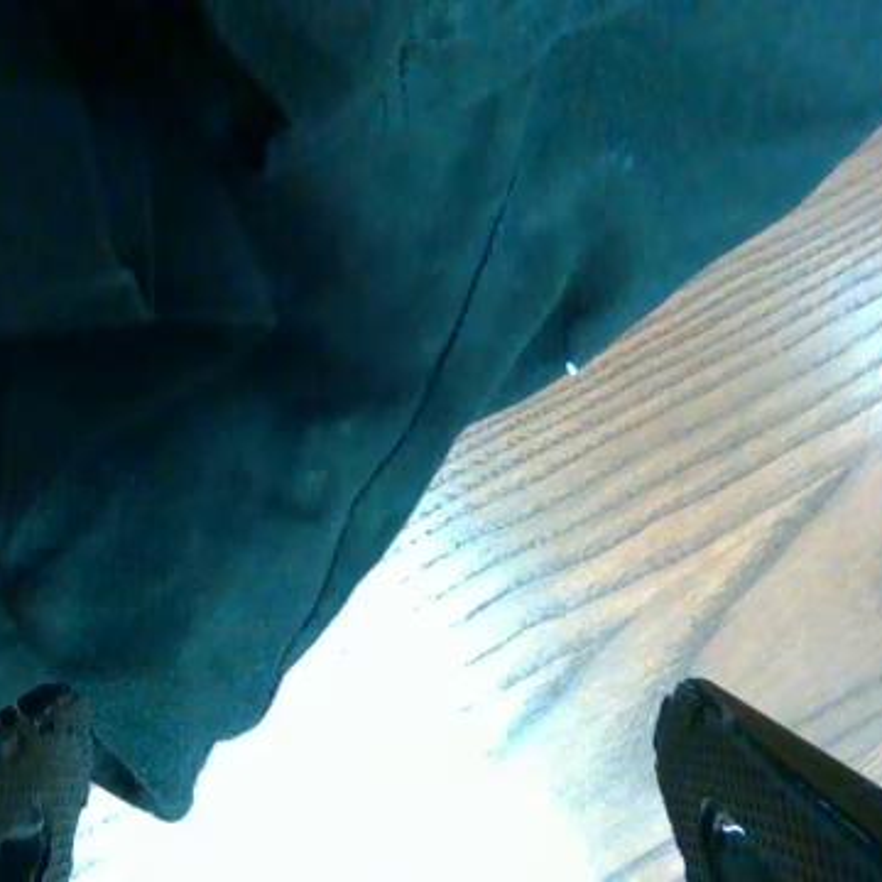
Operator: Quick one: lateral offset from the jaws to the dark fabric @ (128, 260)? A rough figure will do. Spell it out.
Robot: Four centimetres left.
Operator: If the end effector travels 7.5 centimetres straight along where it's pointed, does it stop short of the dark fabric @ (128, 260)? (yes/no)
Robot: No.
